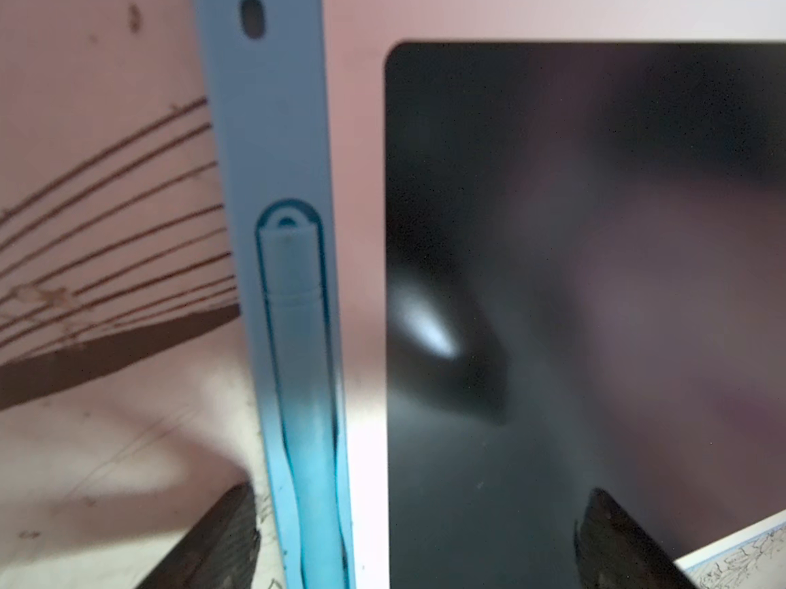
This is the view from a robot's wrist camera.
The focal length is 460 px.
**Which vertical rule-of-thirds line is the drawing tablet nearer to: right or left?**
Right.

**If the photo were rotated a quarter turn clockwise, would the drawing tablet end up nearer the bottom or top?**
Bottom.

